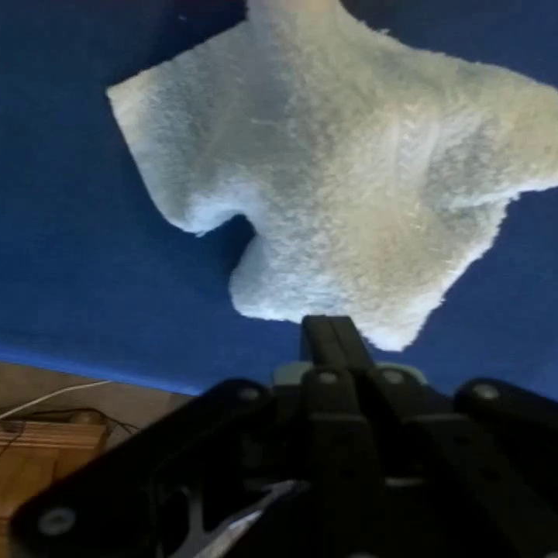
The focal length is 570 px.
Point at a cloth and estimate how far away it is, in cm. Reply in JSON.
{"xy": [370, 142], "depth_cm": 20.3}
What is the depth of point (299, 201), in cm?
21.6
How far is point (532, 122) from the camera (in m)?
0.201
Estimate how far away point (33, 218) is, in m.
0.290
